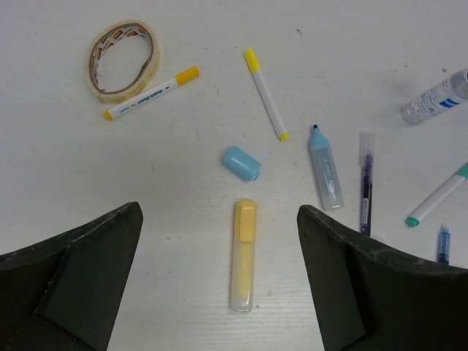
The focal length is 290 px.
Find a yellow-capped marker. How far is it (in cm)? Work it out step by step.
Position in the image: (254, 66)
Endpoints: (247, 49), (284, 140)
Size in the image = √((284 - 247)² + (140 - 49)²) = 98 px
Physical size ≈ 12.4 cm
Distance from the camera = focal length × physical size / size in the image = 290 × 12.4 / 98 = 36.7 cm
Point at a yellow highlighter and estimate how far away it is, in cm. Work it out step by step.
Position in the image: (246, 208)
Endpoints: (241, 312), (246, 200)
Size in the image = √((246 - 241)² + (312 - 200)²) = 112 px
Physical size ≈ 11.9 cm
Distance from the camera = focal length × physical size / size in the image = 290 × 11.9 / 112 = 30.8 cm
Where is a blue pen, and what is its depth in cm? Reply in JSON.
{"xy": [444, 237], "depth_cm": 34.0}
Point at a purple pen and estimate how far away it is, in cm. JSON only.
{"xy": [368, 137], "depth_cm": 35.8}
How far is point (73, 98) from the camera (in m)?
0.33
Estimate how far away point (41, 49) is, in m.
0.34
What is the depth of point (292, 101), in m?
0.36
